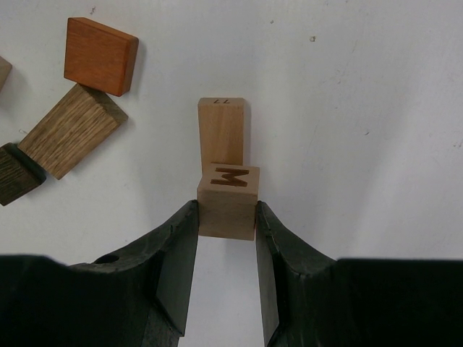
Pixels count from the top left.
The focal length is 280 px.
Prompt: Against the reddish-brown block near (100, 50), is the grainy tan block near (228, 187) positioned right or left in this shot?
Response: right

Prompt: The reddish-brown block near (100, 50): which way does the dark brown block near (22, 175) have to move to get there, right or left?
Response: right

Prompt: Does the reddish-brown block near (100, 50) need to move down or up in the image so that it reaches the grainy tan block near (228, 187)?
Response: down

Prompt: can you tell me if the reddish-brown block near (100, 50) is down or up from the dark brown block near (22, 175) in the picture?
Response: up

